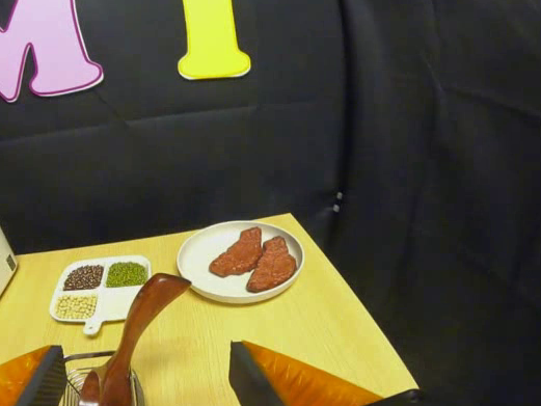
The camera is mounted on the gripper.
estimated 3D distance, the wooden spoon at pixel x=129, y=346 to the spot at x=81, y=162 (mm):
505
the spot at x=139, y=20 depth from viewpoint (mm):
522
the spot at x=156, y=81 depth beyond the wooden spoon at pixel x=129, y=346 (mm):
353
